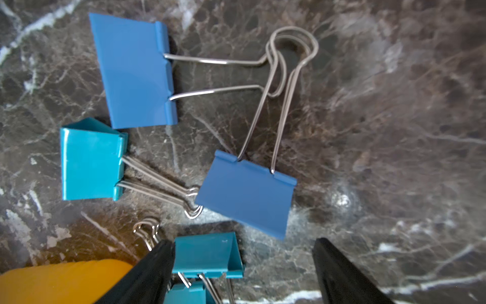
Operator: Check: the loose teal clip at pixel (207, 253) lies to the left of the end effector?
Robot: Yes.
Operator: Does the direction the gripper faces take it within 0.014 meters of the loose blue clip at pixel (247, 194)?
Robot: No.
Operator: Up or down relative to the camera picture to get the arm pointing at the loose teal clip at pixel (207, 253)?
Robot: It's down.
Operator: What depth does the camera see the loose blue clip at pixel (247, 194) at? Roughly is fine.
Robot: Approximately 0.09 meters.
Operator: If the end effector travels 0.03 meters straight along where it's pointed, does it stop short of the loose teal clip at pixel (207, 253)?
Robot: No.
